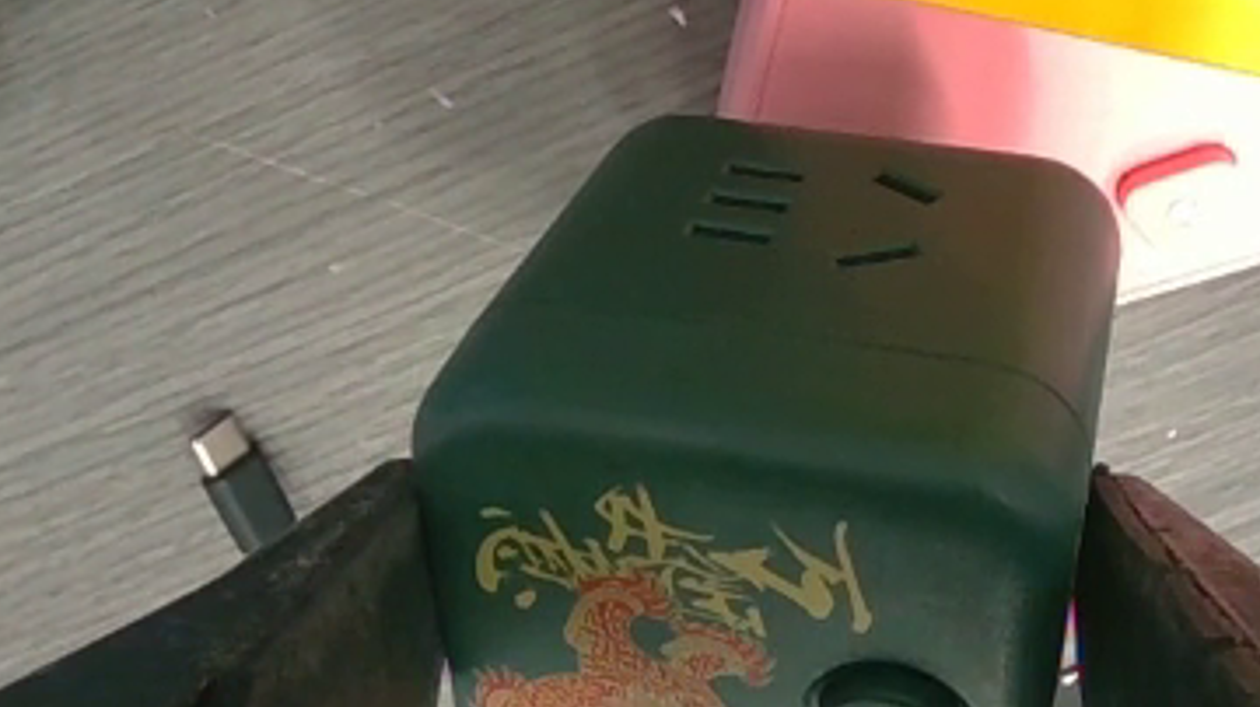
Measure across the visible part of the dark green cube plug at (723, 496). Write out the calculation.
Actual span ≈ 5.3 cm
Edge pixels: (416, 448), (1073, 551)
Span in the image = √((1073 - 416)² + (551 - 448)²) = 665 px
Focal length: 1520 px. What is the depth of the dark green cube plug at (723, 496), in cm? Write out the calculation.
Depth = focal length · actual span / span in the image = 1520 · 5.3 / 665 = 12.1 cm
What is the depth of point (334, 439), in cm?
24.4
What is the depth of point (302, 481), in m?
0.249
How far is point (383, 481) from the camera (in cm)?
13.5
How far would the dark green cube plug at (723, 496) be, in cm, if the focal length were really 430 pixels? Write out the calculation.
Depth = focal length · actual span / span in the image = 430 · 5.3 / 665 = 3.4 cm
